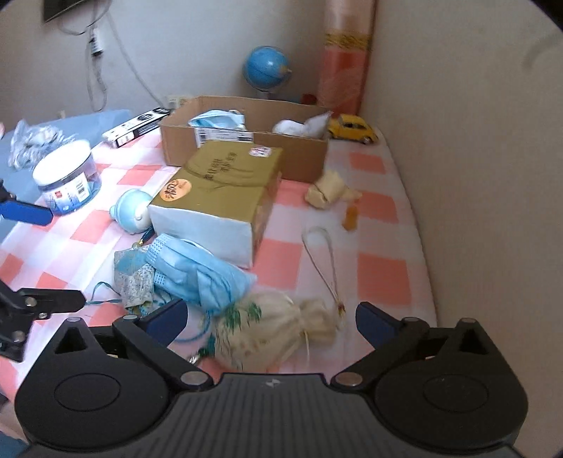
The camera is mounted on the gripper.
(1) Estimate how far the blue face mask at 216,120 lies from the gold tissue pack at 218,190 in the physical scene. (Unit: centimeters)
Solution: Approx. 21.1 centimeters.
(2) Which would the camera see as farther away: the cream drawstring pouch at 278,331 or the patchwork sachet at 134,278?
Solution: The patchwork sachet.
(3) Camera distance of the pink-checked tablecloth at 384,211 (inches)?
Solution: Approx. 11.9 inches.
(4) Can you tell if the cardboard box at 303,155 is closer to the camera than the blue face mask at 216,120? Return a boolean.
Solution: True
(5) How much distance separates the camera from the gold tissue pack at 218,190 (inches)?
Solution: Approx. 8.6 inches.
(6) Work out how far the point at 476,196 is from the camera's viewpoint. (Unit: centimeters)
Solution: Approx. 17.7 centimeters.
